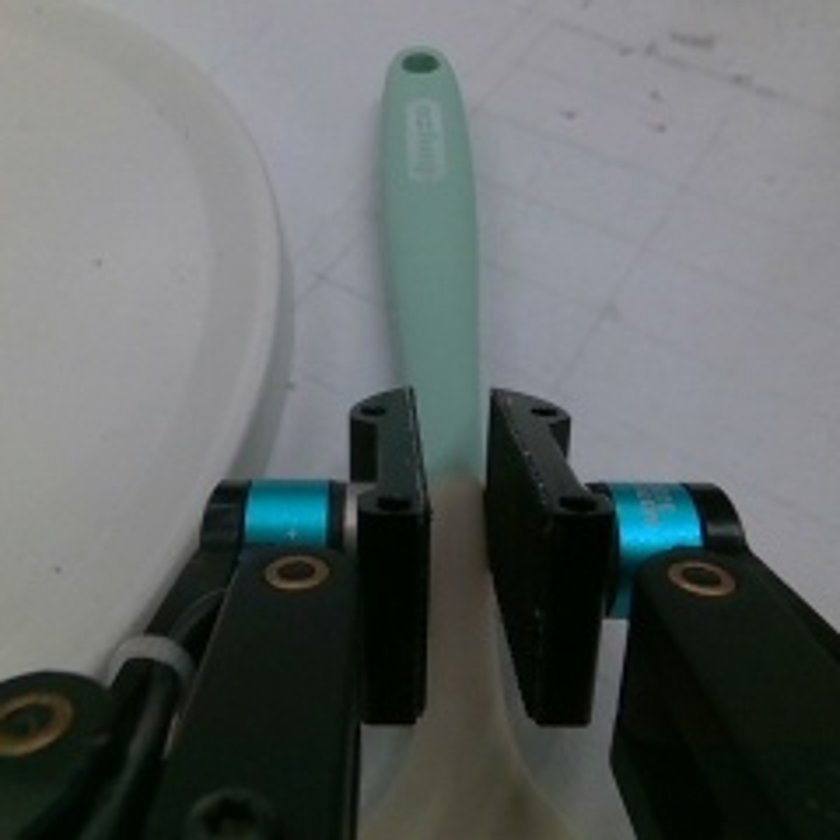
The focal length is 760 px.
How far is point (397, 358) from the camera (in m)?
0.13
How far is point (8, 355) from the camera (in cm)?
12.3
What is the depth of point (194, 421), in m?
0.12
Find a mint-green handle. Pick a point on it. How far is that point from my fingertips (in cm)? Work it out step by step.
Where the fingertips would meet: at (442, 470), depth ≈ 11.4 cm
Mint-green handle: at (432, 225), depth ≈ 13.3 cm
Ahead = object depth − fingertip depth = 13.3 − 11.4 = 1.9 cm
Right of the fingertips ≈ 0.0 cm
Down from the fingertips ≈ -4.1 cm
Distance = √(ahead² + right² + down²) = √(1.9² + 0.0² + (-4.1)²) = 4.5 cm
